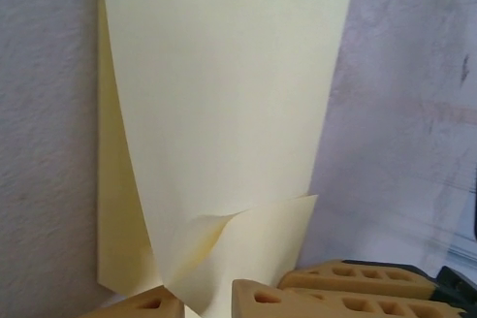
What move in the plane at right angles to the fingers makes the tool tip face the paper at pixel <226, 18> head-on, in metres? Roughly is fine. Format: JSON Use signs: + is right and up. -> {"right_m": 0.01, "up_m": 0.06}
